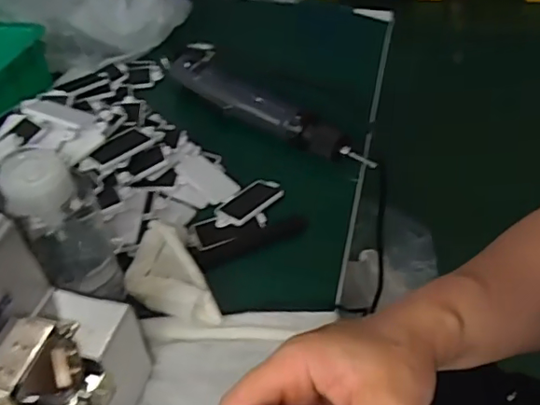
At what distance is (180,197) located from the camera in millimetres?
518

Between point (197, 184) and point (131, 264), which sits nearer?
point (131, 264)

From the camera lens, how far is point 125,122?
0.536 m

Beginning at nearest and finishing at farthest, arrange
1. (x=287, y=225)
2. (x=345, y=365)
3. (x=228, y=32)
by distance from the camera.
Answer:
(x=345, y=365) → (x=287, y=225) → (x=228, y=32)

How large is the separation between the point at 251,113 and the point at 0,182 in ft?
0.918

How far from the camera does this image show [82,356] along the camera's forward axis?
32.1cm

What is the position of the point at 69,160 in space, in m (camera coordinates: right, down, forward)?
(-0.175, -0.036, 0.492)

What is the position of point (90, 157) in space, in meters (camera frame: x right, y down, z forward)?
(-0.159, -0.040, 0.495)

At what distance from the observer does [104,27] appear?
0.628 m

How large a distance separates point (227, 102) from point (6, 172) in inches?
10.72

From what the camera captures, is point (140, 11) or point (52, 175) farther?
point (140, 11)

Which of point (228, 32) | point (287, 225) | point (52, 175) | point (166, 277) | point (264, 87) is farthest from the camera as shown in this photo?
point (264, 87)

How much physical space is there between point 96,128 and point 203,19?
1.118 feet

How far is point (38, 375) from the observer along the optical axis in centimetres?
30.8

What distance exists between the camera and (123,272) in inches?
17.72

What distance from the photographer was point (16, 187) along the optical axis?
34.9cm

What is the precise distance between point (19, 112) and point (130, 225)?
158mm

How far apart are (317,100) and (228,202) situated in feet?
1.478

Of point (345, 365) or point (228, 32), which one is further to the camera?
point (228, 32)

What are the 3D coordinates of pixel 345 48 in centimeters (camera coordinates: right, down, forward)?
(11.2, -22.7, 81.2)

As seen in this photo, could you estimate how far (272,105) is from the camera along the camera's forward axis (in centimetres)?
56.1

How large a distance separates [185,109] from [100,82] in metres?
0.107

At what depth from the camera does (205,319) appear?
0.408m
